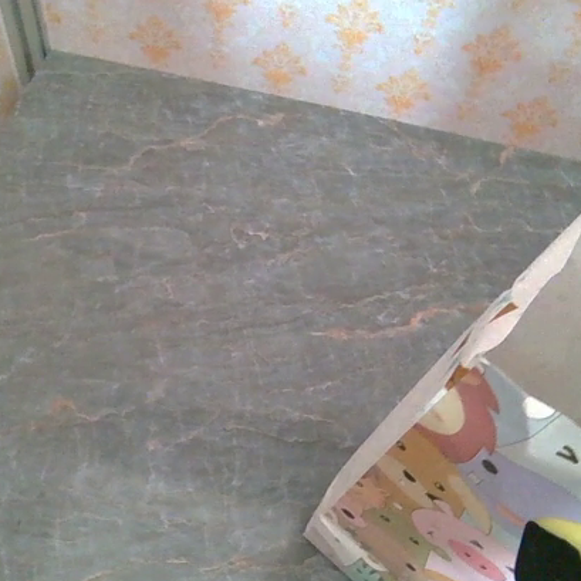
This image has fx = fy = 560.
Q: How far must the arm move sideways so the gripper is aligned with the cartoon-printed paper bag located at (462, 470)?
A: right 7.9 cm
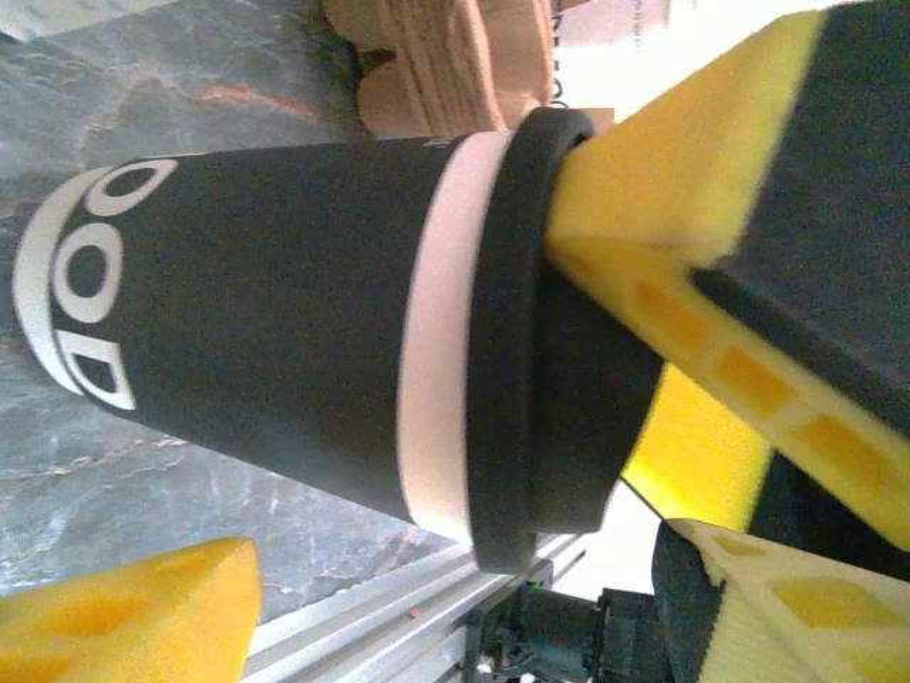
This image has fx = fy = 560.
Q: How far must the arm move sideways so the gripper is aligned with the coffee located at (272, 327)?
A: left 2.8 cm
